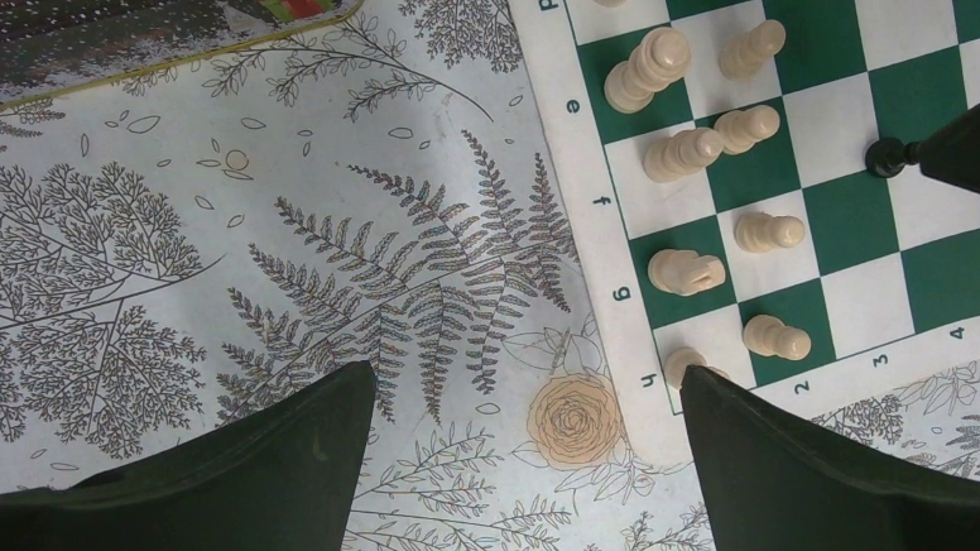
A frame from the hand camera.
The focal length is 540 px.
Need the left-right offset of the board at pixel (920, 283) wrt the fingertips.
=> 16.4 cm to the right
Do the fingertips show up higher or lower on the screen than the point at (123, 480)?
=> higher
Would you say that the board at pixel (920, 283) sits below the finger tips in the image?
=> no
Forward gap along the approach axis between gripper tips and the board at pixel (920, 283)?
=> ~7.3 cm
